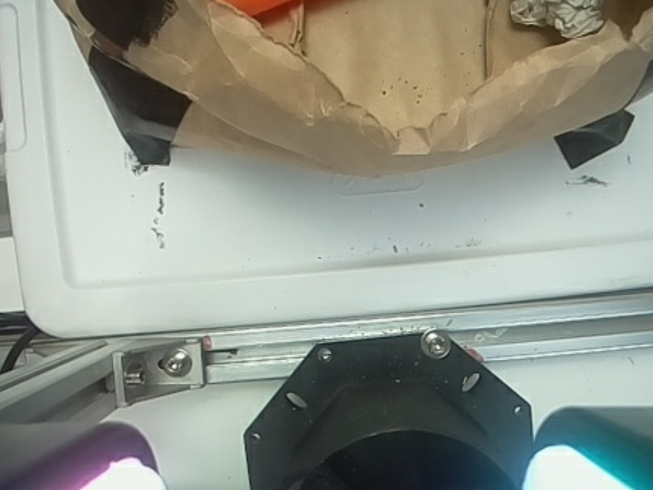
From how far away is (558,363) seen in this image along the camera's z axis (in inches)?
11.13

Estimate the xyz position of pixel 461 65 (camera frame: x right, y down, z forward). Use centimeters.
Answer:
(7.5, -9.9, 28.0)

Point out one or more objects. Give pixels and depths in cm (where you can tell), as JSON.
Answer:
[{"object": "bag", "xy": [365, 114]}, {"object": "aluminium rail", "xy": [590, 319], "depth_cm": 28.4}]

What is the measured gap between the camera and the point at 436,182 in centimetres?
29.0

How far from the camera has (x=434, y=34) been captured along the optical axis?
282 mm

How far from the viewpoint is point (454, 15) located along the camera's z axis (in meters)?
0.28

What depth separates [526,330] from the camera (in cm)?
28.4

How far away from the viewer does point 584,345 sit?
0.28 metres

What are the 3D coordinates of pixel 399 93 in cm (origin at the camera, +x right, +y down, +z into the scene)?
(4.0, -8.3, 27.8)

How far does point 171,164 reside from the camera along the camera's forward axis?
0.966ft

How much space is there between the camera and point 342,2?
0.918 ft
